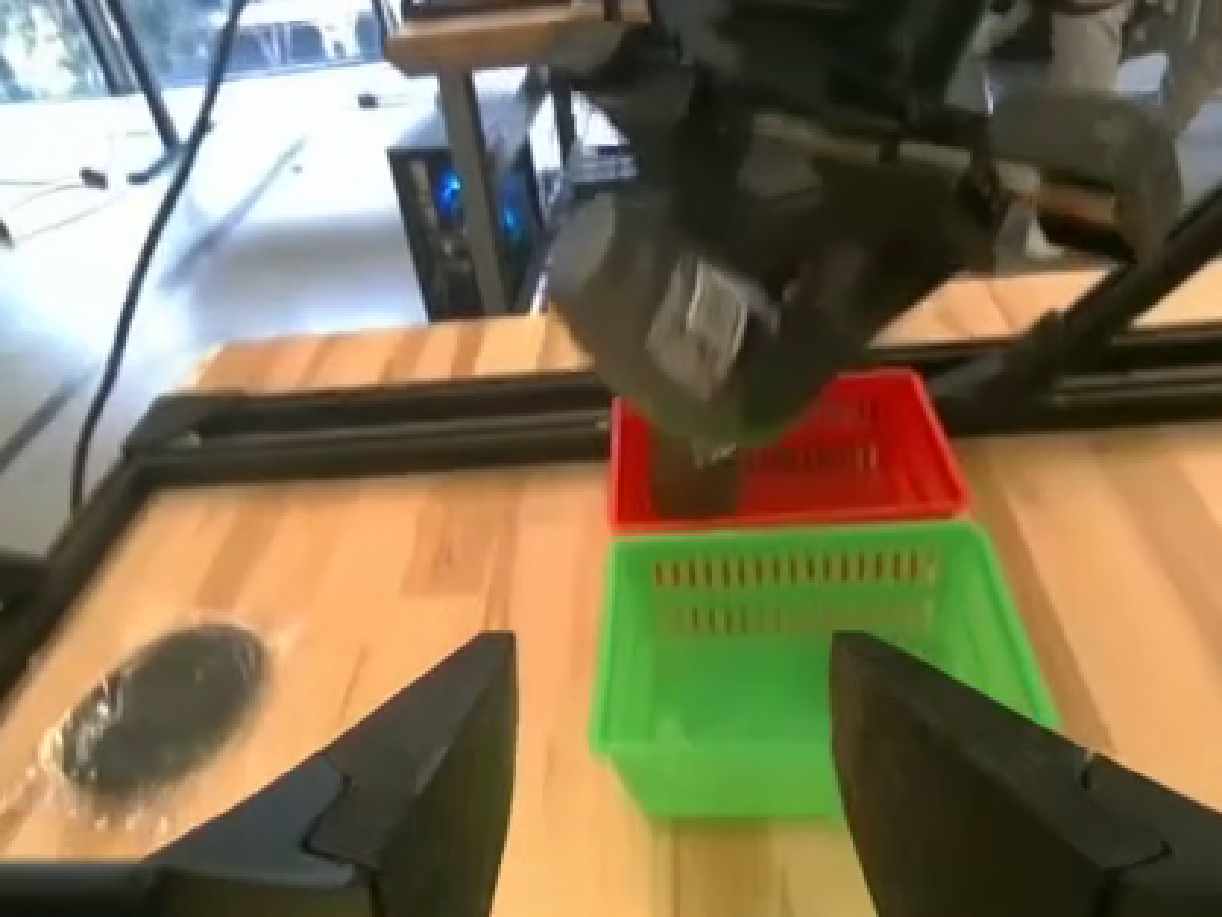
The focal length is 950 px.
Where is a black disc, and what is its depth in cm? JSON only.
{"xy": [147, 725], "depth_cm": 42.4}
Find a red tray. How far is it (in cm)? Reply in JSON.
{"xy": [860, 467], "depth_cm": 47.5}
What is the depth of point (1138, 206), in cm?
20.3
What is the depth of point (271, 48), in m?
4.07
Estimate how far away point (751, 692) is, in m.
0.40
